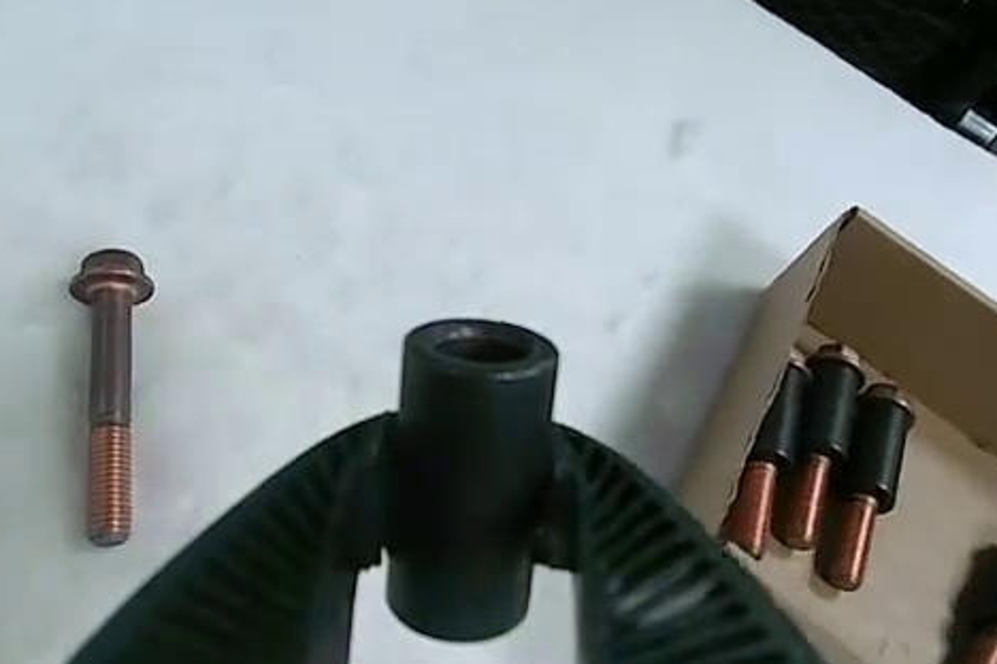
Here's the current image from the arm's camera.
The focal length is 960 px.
required jaw opening for the black sleeve near (469, 477): 21 millimeters
closer to camera (the black sleeve near (469, 477) vs the bolt near (109, 394)): the black sleeve
object length the black sleeve near (469, 477): 42 millimeters
